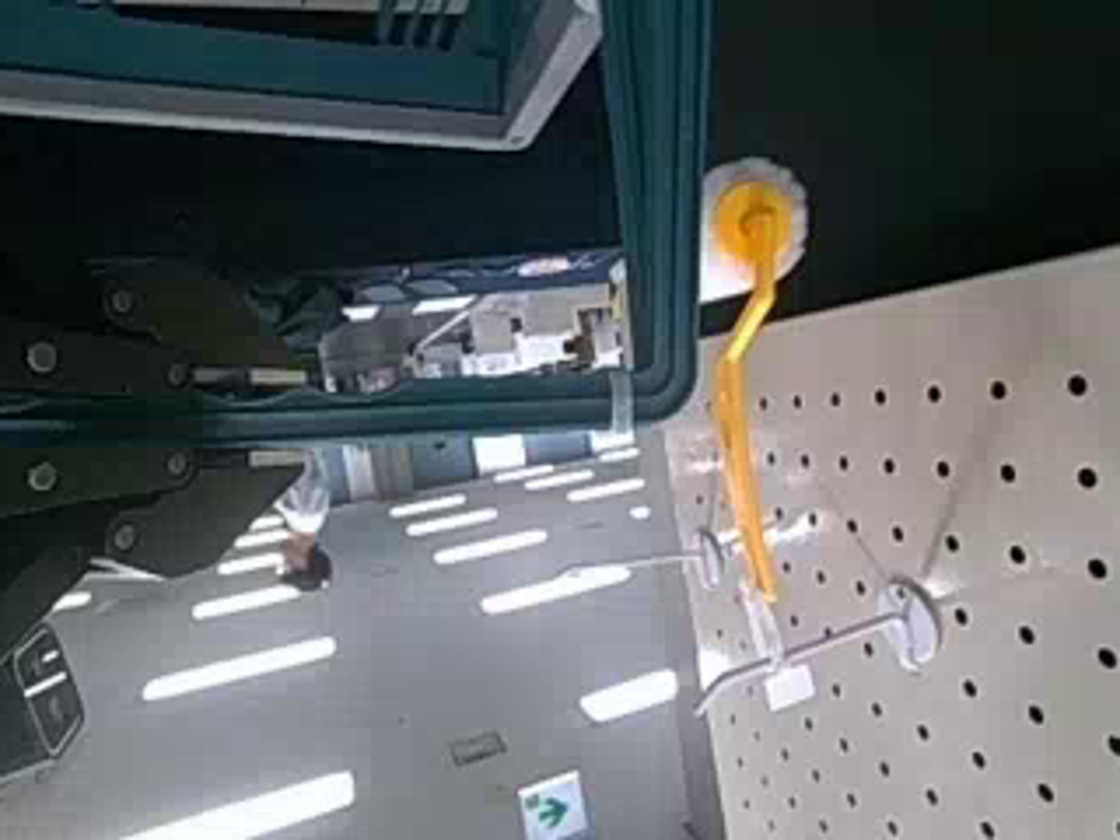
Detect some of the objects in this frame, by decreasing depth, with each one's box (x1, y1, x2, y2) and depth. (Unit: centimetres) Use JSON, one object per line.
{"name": "metal pegboard hook", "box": [560, 528, 728, 592], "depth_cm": 46.6}
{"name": "metal pegboard hook", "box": [696, 578, 942, 718], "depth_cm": 31.1}

